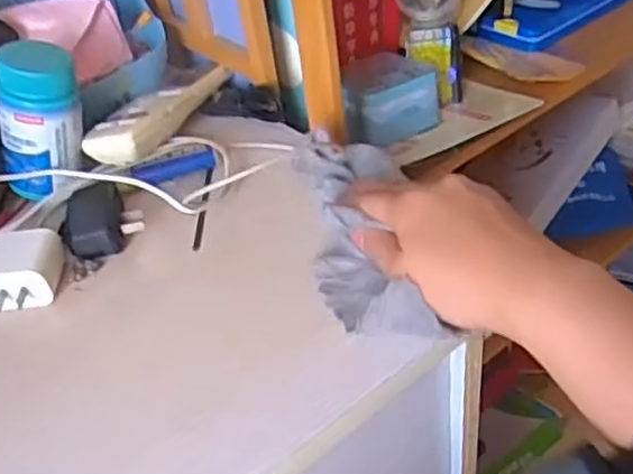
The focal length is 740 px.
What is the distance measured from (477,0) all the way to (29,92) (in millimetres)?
425

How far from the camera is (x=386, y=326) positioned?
0.39 metres

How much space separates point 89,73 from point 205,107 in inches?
3.48

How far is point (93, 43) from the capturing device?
58.7 centimetres

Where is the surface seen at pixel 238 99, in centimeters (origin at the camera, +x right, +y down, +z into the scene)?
(-6.0, -10.3, 60.0)

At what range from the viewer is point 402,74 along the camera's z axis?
638 mm

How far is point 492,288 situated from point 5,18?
1.319 ft

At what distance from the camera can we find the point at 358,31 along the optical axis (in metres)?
0.69

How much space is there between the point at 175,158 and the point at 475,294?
268 mm

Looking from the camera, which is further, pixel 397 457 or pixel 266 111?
pixel 266 111

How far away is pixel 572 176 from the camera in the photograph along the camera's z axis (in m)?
0.97

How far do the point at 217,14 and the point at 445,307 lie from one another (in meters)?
0.36

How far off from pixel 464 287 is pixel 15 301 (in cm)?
26.7

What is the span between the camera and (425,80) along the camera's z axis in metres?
0.64

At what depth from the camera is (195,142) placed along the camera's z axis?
21.60 inches

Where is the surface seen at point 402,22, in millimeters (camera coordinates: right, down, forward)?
(82, -196, 733)

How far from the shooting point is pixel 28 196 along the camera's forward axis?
20.81 inches

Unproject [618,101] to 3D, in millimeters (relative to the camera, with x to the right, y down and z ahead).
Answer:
(417, -181, 1046)

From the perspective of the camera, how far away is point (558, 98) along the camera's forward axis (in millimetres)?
710
